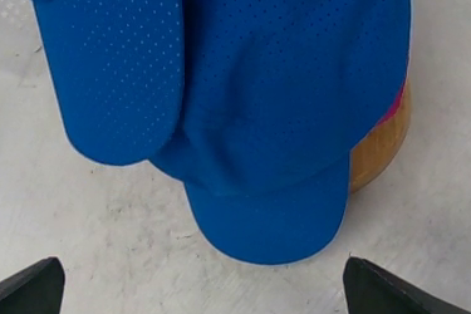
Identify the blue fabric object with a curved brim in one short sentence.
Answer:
It is a blue cap.
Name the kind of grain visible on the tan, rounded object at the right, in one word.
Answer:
Wood
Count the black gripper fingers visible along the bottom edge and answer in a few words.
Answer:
Two gripper fingers
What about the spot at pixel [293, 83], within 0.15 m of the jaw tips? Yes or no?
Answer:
yes
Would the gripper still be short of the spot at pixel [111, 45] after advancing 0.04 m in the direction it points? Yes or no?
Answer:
yes
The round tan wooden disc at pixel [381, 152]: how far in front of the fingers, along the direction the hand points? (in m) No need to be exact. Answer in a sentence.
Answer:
Along the tool axis, the round tan wooden disc at pixel [381, 152] sits beyond the tool tip by 0.18 m.
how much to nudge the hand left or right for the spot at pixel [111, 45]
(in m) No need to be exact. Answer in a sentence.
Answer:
The left/right gap between the gripper fingers and the spot at pixel [111, 45] measures 0.04 m to the left.
